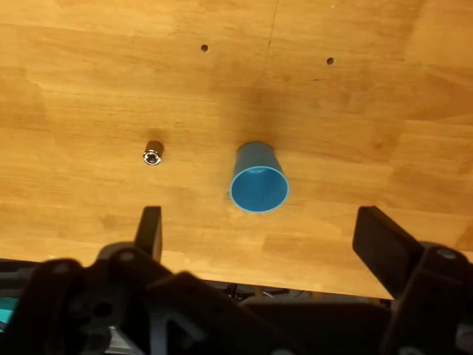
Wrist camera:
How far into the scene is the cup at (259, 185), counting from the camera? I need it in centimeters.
About 52.0 centimeters from the camera.
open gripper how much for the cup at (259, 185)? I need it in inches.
Probably around 2.9 inches.
